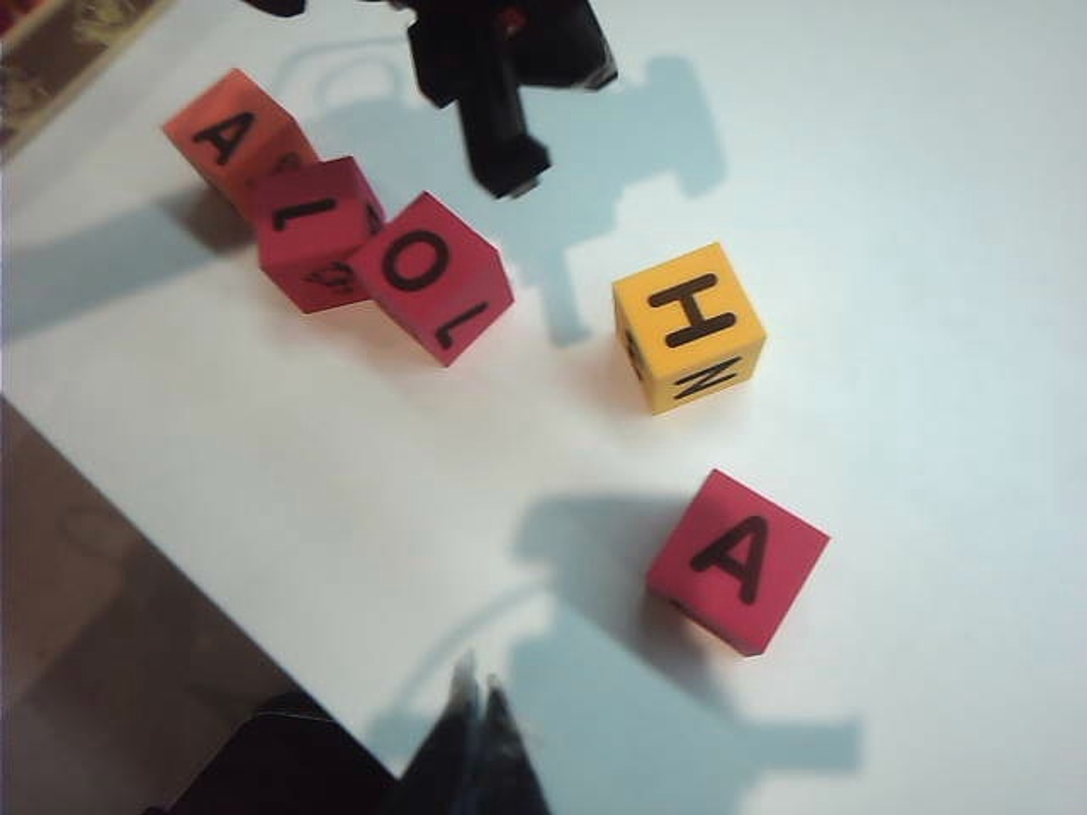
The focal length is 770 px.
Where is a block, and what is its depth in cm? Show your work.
Location: (408, 262)
Edge pixels: (388, 228), (486, 327)
Size in pixels = √((486 − 388)² + (327 − 228)²) = 139 px
Actual size ≈ 6.5 cm
Depth = focal length × actual size / size in pixels = 770 × 6.5 / 139 = 36.0 cm
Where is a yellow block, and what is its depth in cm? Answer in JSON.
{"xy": [690, 326], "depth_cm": 32.5}
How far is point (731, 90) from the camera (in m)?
0.421
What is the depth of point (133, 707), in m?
1.091
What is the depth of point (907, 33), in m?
0.420
